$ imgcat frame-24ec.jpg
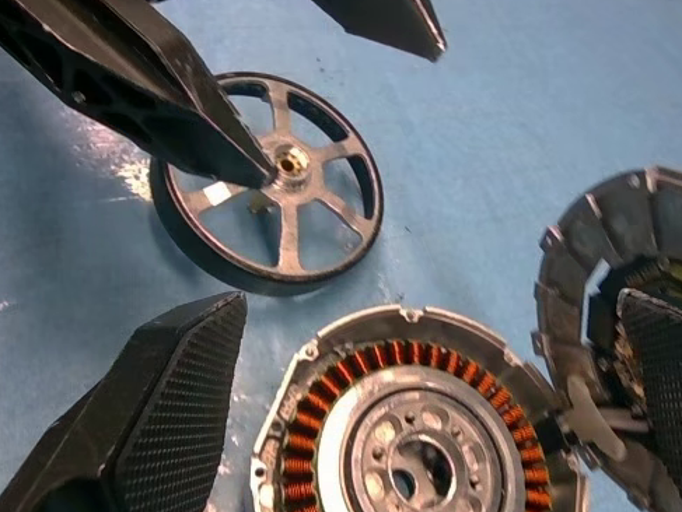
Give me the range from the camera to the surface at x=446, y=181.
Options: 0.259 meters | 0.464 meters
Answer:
0.259 meters
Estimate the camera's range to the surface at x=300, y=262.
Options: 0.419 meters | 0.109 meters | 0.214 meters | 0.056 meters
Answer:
0.214 meters
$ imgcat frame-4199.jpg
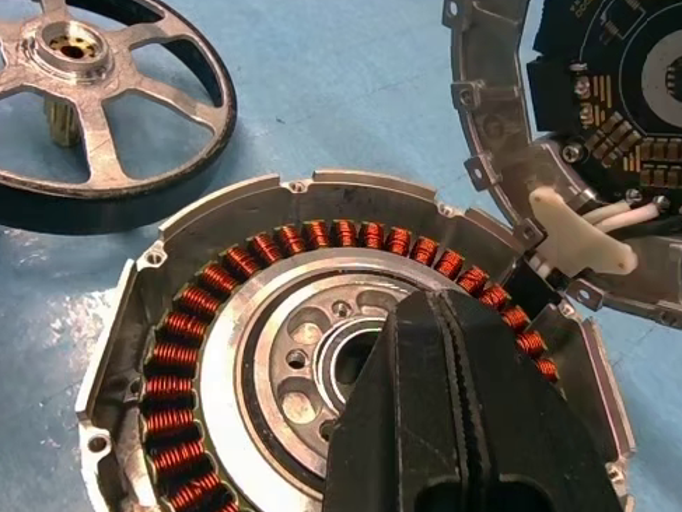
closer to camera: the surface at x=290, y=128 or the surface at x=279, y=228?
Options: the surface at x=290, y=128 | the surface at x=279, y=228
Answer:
the surface at x=279, y=228
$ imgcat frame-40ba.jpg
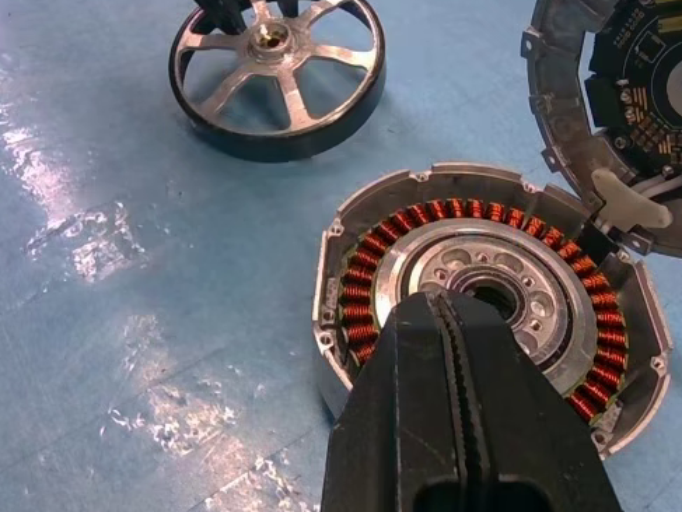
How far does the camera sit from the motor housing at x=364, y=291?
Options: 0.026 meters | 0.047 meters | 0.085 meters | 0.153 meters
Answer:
0.153 meters
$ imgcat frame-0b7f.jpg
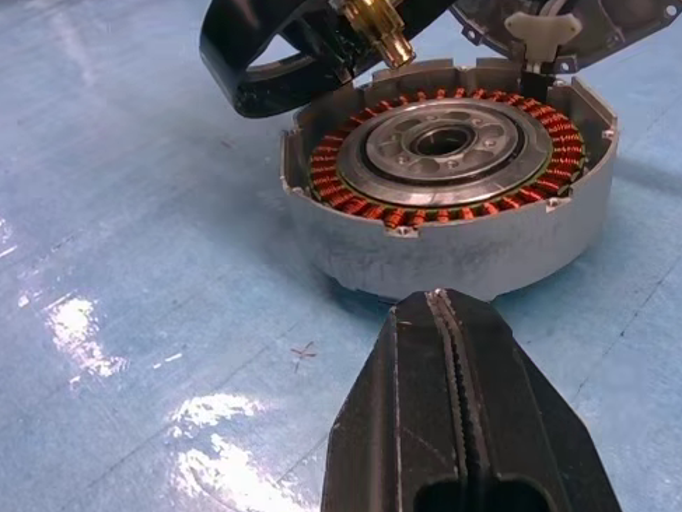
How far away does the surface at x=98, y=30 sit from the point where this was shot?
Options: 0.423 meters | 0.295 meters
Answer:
0.423 meters
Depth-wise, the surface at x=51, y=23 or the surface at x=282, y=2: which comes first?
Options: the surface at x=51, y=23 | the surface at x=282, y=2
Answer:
the surface at x=282, y=2
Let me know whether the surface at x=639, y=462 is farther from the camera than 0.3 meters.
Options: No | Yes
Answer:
No
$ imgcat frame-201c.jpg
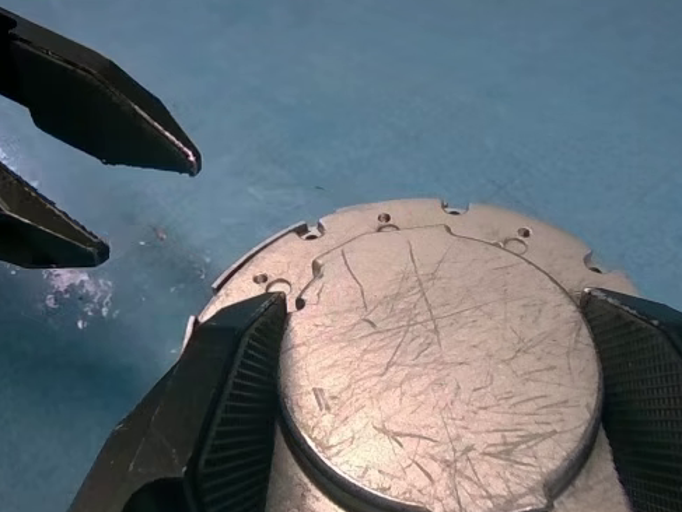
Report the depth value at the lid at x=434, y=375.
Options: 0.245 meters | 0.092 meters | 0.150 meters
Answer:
0.092 meters
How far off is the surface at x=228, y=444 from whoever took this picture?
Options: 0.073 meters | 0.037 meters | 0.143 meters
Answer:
0.073 meters
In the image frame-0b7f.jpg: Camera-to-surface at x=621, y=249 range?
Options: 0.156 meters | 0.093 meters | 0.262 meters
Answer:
0.156 meters
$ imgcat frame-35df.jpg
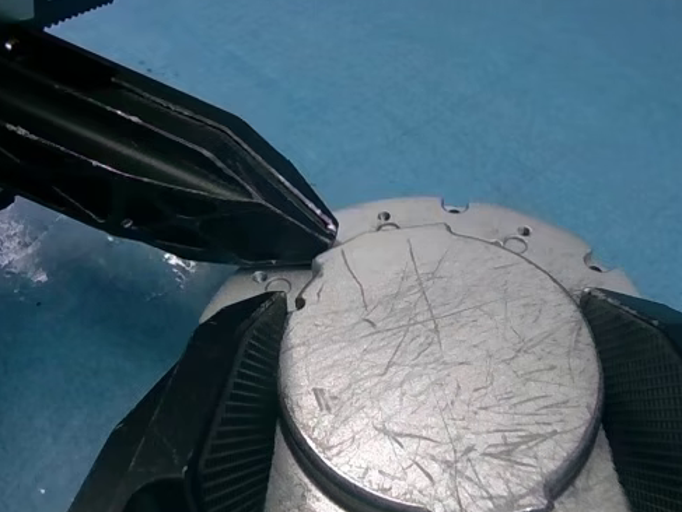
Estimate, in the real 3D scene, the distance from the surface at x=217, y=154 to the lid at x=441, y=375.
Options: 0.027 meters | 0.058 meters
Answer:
0.058 meters
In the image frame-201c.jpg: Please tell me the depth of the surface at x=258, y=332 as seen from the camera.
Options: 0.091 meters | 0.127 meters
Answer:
0.091 meters
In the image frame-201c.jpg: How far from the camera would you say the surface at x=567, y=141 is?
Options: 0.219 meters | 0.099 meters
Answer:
0.219 meters
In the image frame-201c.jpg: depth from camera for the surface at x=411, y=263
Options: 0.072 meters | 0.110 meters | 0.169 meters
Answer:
0.110 meters
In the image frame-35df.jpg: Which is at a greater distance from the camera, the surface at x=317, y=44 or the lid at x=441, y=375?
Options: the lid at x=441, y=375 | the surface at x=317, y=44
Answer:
the surface at x=317, y=44
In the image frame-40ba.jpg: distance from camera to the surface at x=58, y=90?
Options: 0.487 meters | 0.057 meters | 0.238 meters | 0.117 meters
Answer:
0.238 meters
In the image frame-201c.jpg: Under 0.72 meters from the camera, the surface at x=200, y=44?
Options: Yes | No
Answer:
Yes
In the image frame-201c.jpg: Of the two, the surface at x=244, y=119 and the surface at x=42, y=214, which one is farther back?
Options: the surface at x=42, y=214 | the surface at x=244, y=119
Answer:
the surface at x=244, y=119
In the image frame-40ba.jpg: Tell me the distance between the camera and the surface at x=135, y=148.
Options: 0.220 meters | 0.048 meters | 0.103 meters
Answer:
0.220 meters
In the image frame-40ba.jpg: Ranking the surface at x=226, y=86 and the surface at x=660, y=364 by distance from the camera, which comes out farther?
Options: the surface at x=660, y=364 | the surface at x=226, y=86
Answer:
the surface at x=226, y=86
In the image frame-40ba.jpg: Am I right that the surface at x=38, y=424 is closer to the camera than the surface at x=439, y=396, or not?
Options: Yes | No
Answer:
No
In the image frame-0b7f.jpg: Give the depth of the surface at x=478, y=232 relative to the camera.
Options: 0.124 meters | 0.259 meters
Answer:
0.124 meters
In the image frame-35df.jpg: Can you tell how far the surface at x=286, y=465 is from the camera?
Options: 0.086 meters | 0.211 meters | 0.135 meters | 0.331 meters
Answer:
0.086 meters
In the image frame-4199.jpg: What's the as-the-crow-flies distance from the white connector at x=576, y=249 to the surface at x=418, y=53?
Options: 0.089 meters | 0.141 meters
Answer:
0.141 meters
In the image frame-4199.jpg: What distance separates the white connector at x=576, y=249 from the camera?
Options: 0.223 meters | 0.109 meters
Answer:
0.109 meters
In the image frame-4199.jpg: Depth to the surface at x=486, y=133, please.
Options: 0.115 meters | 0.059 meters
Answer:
0.115 meters
